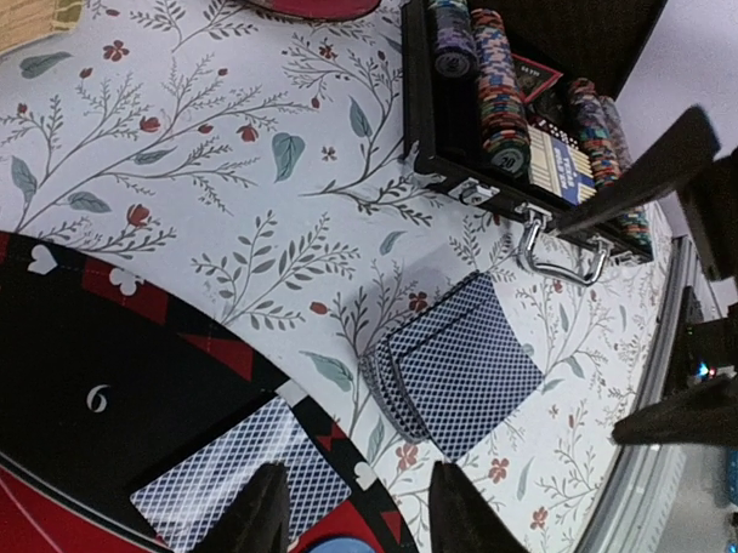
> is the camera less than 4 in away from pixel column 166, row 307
No
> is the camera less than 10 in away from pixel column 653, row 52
No
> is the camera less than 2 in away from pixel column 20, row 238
No
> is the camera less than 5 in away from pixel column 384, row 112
No
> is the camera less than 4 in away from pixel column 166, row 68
No
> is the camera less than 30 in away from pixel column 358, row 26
Yes
